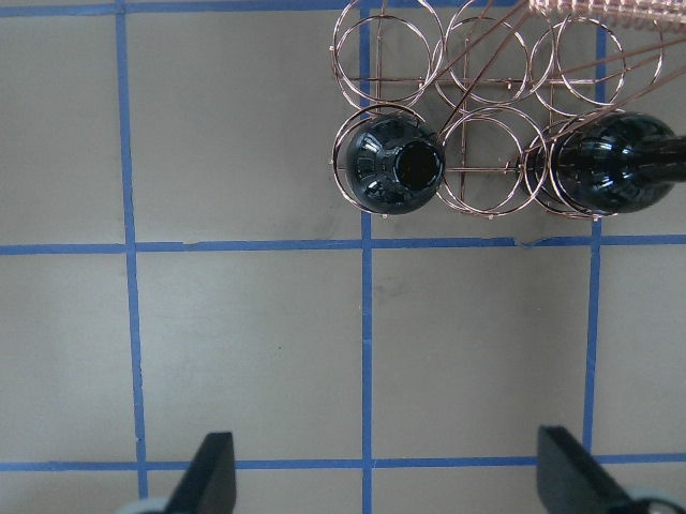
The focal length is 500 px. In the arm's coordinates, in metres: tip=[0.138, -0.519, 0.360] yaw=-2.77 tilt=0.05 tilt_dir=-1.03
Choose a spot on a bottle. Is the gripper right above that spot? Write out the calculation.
Bottle: at (393, 157)
Where the gripper would land: (361, 298)
Gap right in the image ≈ 0.014 m
Gap up in the image ≈ 0.105 m
Image right, in the arm's axes = (cos(yaw), sin(yaw)) = (cos(-2.77), sin(-2.77)) = (-0.932, -0.363)
Image up, in the arm's axes = (-sin(yaw), cos(yaw)) = (0.363, -0.932)
Move = gap right × image right + gap up × image up = 0.014 × (-0.932, -0.363) + 0.105 × (0.363, -0.932) = (0.025, -0.103) m
New position = tip + move = (0.138, -0.519) + (0.025, -0.103) = (0.163, -0.622) m
Length of the move = √(0.025² + (-0.103)²) = 0.106 m
Lined up (within 0.02 m)? 0.106 ≥ 0.02, so no
